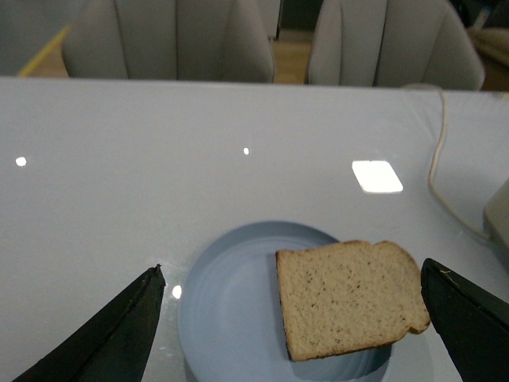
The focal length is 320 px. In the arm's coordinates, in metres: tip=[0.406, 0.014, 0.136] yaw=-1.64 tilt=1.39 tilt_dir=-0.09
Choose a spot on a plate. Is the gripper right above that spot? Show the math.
Plate: at (231, 318)
Where the gripper would land: below the picture
Gap right in the picture ≈ -0.004 m
Gap up in the picture ≈ 0.089 m
Picture right, in the arm's axes = (cos(yaw), sin(yaw)) = (cos(-1.64), sin(-1.64)) = (-0.069, -0.998)
Picture up, in the arm's axes = (-sin(yaw), cos(yaw)) = (0.998, -0.069)
Move = gap right × picture right + gap up × picture up = -0.004 × (-0.069, -0.998) + 0.089 × (0.998, -0.069) = (0.089, -0.002) m
Target = tip + move = (0.406, 0.014) + (0.089, -0.002) = (0.495, 0.012) m
Distance to move = √(0.089² + (-0.002)²) = 0.089 m
Lined up (within 0.02 m)? 0.089 ≥ 0.02, so no
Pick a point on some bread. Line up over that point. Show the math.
Bread: at (351, 298)
Where the gripper would land: below the picture
Gap right in the picture ≈ 0.102 m
Gap up in the picture ≈ 0.095 m
Picture right, in the arm's axes = (cos(yaw), sin(yaw)) = (cos(-1.64), sin(-1.64)) = (-0.069, -0.998)
Picture up, in the arm's axes = (-sin(yaw), cos(yaw)) = (0.998, -0.069)
Move = gap right × picture right + gap up × picture up = 0.102 × (-0.069, -0.998) + 0.095 × (0.998, -0.069) = (0.088, -0.108) m
Target = tip + move = (0.406, 0.014) + (0.088, -0.108) = (0.494, -0.094) m
Distance to move = √(0.088² + (-0.108)²) = 0.139 m
Lined up to begin with (within 0.02 m)? 0.139 ≥ 0.02, so no
